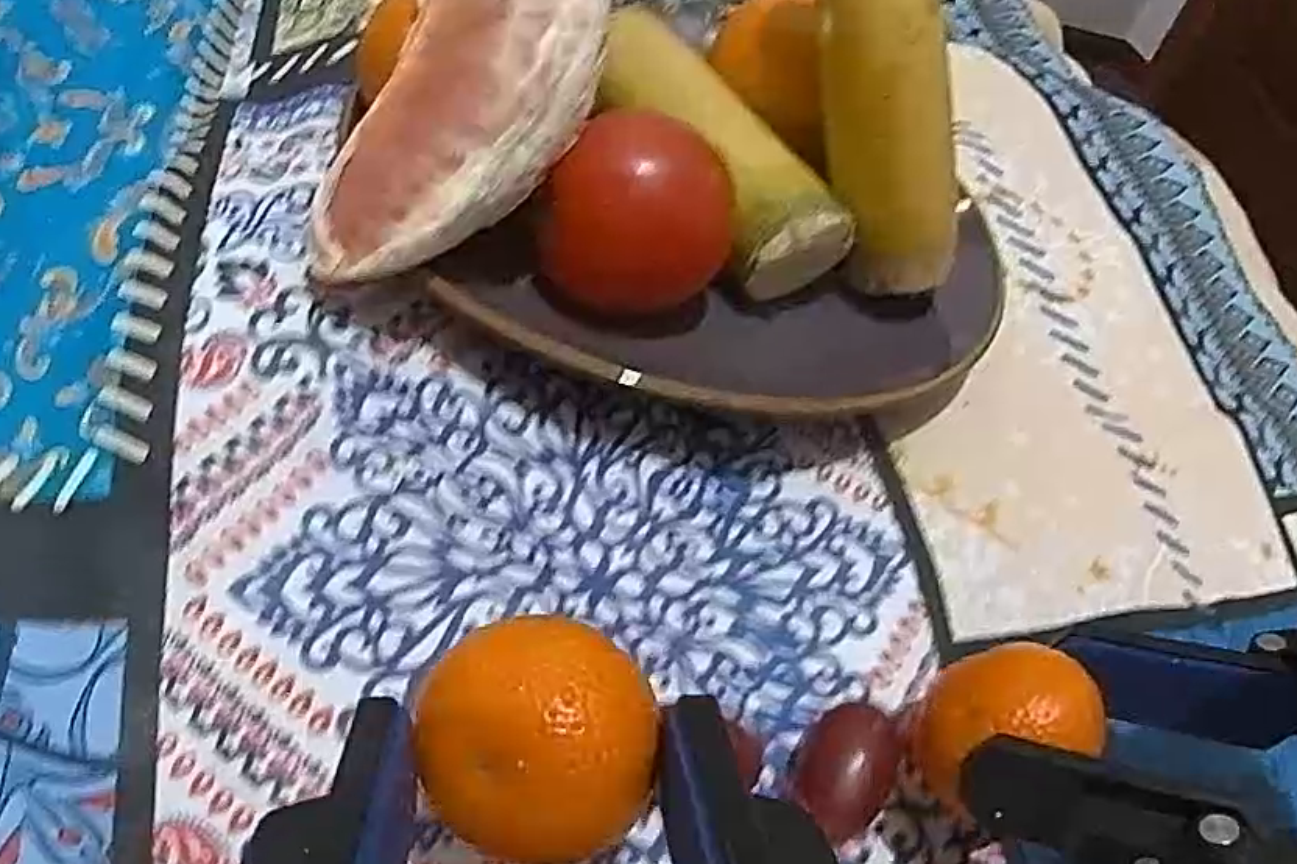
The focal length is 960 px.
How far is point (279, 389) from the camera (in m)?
0.208
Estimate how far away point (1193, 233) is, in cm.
34.2
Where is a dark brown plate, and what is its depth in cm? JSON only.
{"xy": [822, 351], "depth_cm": 24.0}
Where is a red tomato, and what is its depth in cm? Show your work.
Position in the image: (639, 191)
Edge pixels: (629, 315), (641, 111)
Size in pixels = sqrt((641 - 629)**2 + (315 - 111)**2) = 204 px
Real size ~ 4.8 cm
Depth = focal length * real size / size in pixels = 960 * 4.8 / 204 = 22.6 cm
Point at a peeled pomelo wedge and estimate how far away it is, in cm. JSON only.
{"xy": [493, 84], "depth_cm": 19.5}
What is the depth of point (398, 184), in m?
0.200
